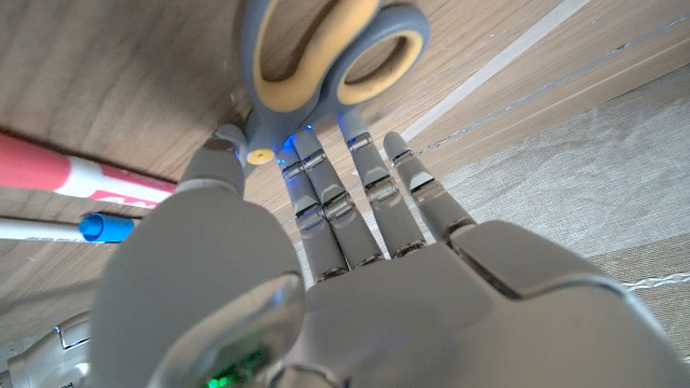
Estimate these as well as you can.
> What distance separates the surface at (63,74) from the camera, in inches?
2.8
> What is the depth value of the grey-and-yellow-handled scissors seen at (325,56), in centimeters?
9.3
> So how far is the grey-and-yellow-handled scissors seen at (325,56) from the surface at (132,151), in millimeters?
94
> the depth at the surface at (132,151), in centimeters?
10.8
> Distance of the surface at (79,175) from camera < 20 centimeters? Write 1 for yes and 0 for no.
1
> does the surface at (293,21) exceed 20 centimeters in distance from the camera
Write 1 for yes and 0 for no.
0
